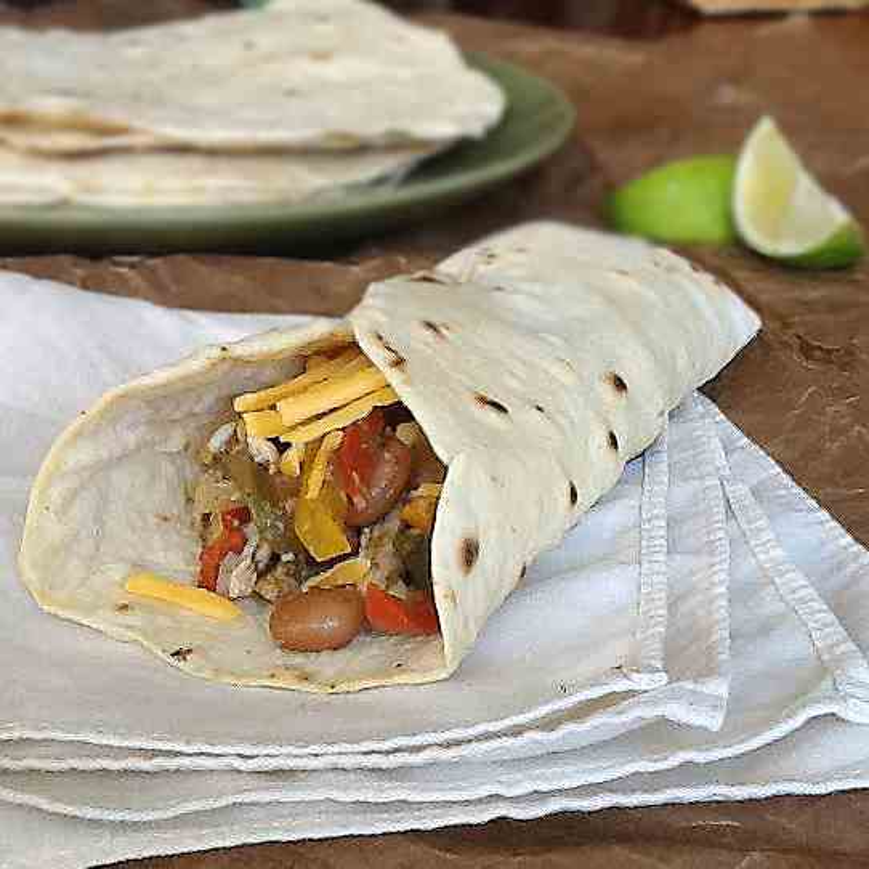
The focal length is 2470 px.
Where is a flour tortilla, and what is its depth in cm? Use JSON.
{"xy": [483, 403], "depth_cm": 42.7}
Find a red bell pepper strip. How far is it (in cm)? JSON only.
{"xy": [222, 545], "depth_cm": 44.7}
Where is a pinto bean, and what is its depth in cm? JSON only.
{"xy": [316, 619], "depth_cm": 42.4}
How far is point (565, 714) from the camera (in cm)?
40.0
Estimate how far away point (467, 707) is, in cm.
40.1
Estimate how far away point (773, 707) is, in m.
0.407
